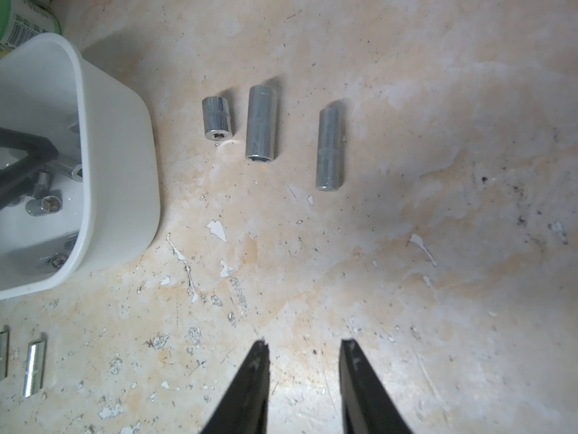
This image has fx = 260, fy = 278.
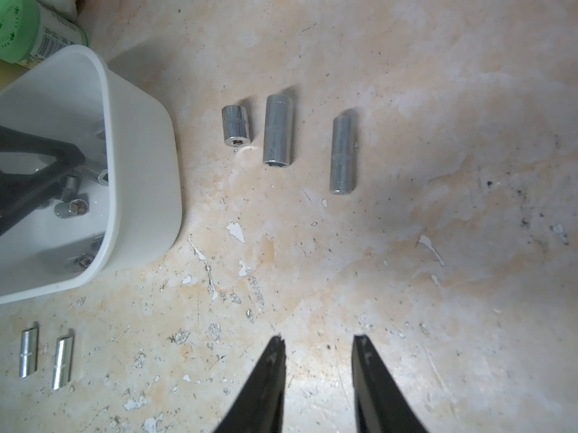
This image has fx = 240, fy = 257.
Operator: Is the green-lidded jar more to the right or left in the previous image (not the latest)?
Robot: left
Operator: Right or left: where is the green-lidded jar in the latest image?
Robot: left
